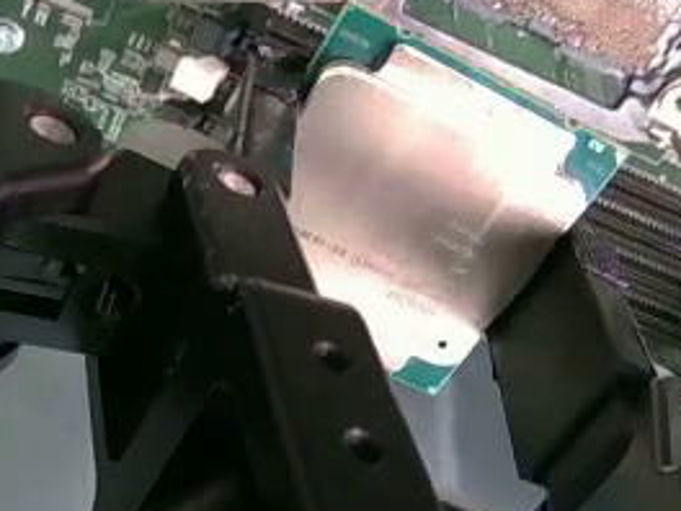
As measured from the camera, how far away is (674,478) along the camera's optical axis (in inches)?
4.12

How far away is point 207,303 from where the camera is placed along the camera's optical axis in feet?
0.32

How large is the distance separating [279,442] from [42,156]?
0.140 feet

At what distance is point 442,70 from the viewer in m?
0.14

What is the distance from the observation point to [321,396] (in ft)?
0.28

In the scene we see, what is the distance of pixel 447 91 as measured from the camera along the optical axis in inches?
5.58

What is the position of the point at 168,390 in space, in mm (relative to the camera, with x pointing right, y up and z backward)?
(-17, -13, -101)

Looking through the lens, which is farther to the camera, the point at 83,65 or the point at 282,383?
the point at 83,65

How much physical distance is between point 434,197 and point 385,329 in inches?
0.98

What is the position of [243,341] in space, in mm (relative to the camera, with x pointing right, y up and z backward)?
(-8, -7, -89)

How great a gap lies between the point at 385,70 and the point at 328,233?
0.03 m

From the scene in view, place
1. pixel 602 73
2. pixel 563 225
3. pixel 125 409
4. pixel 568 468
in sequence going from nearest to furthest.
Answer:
1. pixel 125 409
2. pixel 568 468
3. pixel 563 225
4. pixel 602 73

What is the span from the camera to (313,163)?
143mm

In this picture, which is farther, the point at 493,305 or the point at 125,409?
the point at 493,305

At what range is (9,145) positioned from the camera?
101 millimetres

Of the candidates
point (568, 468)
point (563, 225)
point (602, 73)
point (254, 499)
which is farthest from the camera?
point (602, 73)

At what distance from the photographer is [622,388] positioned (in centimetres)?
12.9

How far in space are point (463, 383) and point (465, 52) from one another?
75 mm

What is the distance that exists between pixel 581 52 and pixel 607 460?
4.49 inches

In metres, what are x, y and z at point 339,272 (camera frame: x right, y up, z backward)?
(0.000, -0.002, -0.154)

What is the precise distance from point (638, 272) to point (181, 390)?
6.71 inches

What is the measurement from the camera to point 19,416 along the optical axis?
171mm

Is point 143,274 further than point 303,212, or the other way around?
point 303,212
